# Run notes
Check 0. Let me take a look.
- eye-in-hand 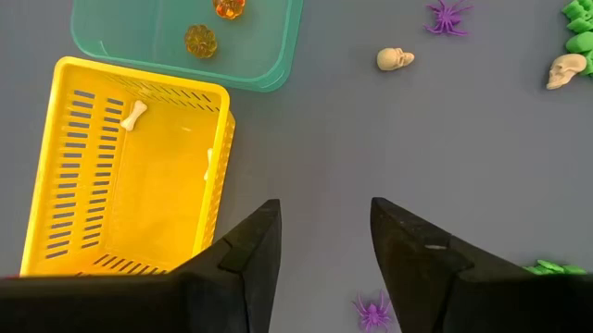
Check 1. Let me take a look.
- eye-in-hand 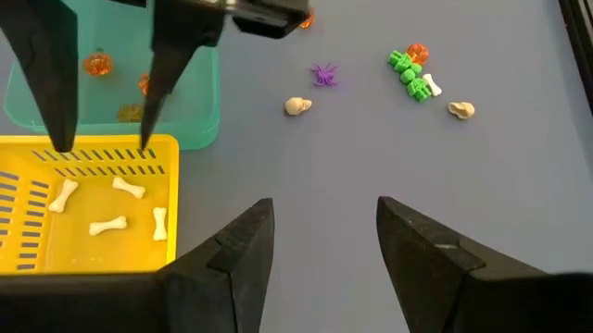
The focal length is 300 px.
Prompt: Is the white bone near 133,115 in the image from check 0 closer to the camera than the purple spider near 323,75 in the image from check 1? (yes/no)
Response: yes

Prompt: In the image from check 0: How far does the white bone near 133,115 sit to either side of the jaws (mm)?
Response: left: 136

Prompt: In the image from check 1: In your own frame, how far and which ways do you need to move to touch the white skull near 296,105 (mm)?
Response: left: 10, up: 11 and forward: 175

